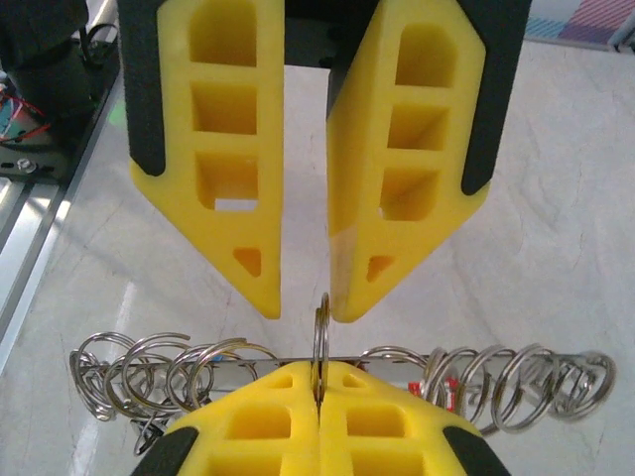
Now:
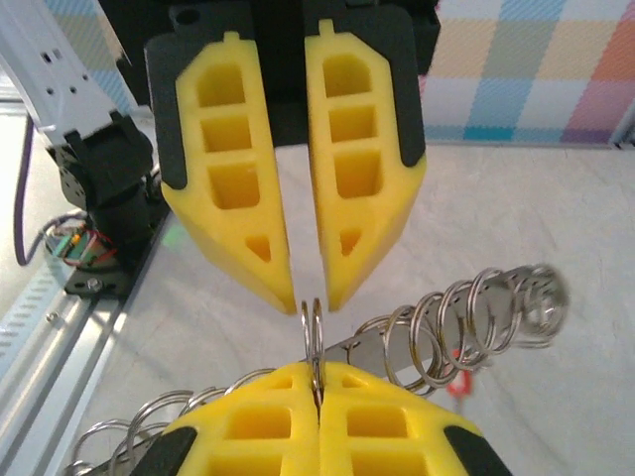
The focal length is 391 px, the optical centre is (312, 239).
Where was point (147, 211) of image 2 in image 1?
[86, 79]
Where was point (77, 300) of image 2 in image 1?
[7, 183]
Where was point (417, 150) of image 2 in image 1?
moved
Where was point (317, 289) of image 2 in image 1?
[289, 184]
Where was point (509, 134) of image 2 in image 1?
hidden
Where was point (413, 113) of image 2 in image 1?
moved
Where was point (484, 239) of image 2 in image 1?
hidden
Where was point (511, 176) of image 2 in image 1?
hidden
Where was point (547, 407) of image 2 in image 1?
[509, 312]
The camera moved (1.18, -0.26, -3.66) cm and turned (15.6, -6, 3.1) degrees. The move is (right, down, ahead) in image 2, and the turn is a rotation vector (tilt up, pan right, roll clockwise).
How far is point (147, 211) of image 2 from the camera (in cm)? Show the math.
In image 1: (86, 79)
Lens distortion: small
Corrected for the turn = (86, 79) rotated by (-15.6, 6, -3.1) degrees = (145, 208)
Parallax in y = 208 − 211 = -3 px, too small to triangulate
Depth by eye ≈ 46.7 cm
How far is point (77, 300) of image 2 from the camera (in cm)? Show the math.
In image 1: (7, 183)
Lens distortion: small
Corrected for the turn = (7, 183) rotated by (-15.6, 6, -3.1) degrees = (68, 305)
Parallax in x = 68 − 77 = -9 px, too small to triangulate
Depth by eye ≈ 41.2 cm
